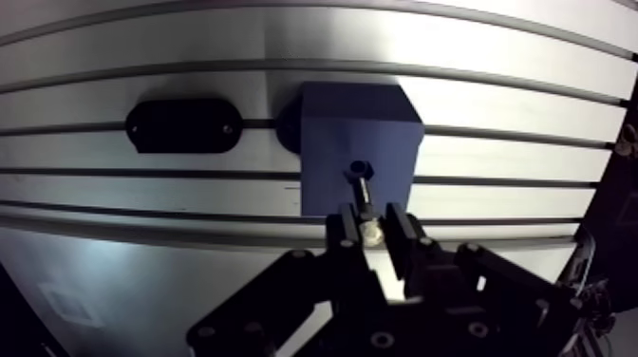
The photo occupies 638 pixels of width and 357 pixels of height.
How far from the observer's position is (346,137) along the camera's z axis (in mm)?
220

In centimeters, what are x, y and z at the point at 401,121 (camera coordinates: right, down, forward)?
(5.8, -3.7, 21.4)

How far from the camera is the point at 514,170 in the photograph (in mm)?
307

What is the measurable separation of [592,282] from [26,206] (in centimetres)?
265.8

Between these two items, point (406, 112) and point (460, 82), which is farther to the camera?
point (460, 82)

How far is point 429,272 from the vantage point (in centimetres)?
11.1

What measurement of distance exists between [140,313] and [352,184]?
37.9cm

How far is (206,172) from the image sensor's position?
1.068ft

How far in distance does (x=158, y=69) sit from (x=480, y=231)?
348 mm

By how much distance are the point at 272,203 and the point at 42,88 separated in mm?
254

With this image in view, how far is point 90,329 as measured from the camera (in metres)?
0.481

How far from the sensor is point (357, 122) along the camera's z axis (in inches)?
8.46

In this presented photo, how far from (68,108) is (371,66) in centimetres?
27.4

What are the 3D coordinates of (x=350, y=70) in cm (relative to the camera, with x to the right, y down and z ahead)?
(3.5, -8.5, 26.9)

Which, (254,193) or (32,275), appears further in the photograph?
(32,275)

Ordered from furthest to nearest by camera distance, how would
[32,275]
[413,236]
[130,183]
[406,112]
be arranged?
[32,275]
[130,183]
[406,112]
[413,236]

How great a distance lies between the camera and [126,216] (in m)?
0.356

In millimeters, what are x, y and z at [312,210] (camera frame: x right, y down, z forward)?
(5, 19, 250)

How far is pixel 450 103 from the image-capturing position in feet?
0.902

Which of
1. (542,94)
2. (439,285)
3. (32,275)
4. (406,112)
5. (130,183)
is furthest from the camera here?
(32,275)

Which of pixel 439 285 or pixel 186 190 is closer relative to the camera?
pixel 439 285

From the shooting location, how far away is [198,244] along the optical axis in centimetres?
35.9

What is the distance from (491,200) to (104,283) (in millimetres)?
462
